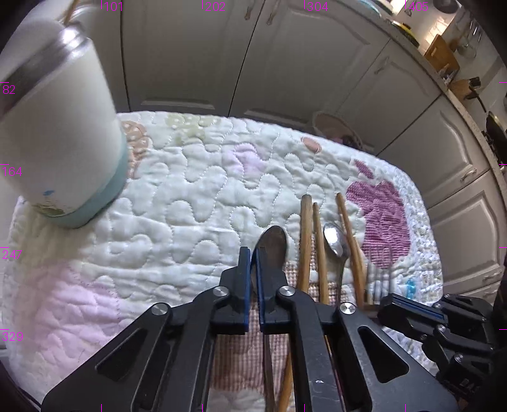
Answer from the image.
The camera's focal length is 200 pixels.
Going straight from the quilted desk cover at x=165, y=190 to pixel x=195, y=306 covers 0.10 m.
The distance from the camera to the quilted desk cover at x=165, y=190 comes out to 0.14 m.
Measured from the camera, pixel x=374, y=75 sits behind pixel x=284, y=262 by 0.39 m.
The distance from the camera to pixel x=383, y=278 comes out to 0.17 m.
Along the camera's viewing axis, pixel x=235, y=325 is 0.07 m out.
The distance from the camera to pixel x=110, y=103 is 0.10 m.
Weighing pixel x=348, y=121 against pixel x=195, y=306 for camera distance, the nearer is pixel x=195, y=306.
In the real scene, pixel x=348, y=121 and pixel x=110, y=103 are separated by 0.97 m, point to point.
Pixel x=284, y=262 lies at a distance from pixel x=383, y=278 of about 0.13 m.
